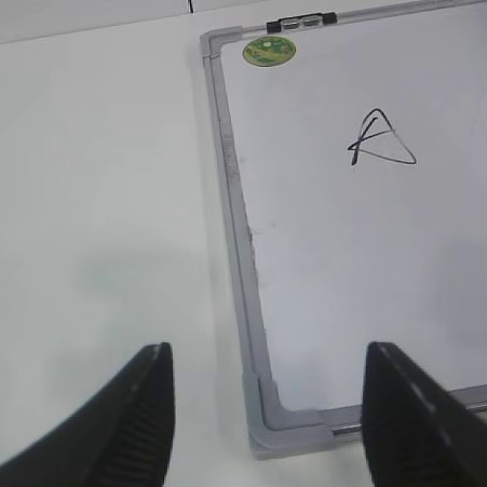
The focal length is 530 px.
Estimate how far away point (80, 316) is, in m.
0.323
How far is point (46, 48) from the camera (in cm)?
49.9
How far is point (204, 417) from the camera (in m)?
0.277
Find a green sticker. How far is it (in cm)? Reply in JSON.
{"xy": [269, 51], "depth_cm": 45.8}
